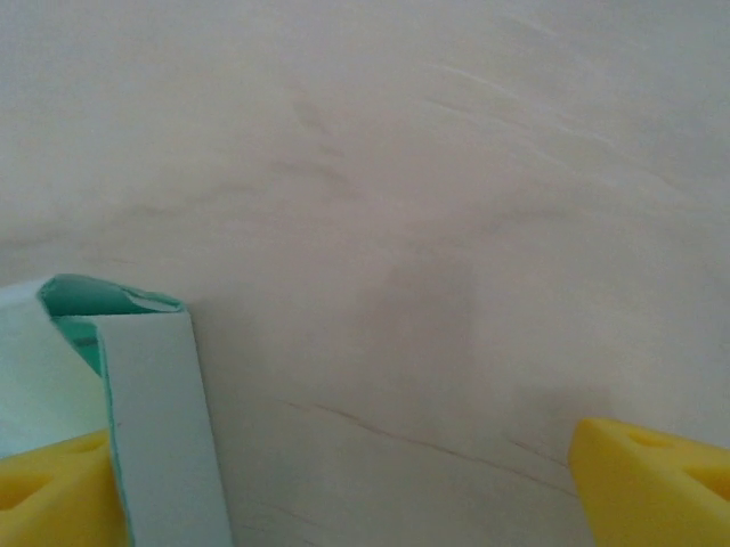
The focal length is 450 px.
Looking at this wrist-camera photo, should the end effector go up or down to be pointed right at the pale mint paper box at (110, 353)?
Up

What's the camera's distance to the pale mint paper box? Roughly is fine. Spell it out.
Seventy-seven millimetres

How far left or right should I steer the arm to line up with the pale mint paper box? Roughly is fine. Spell it out.
Forty-four millimetres left

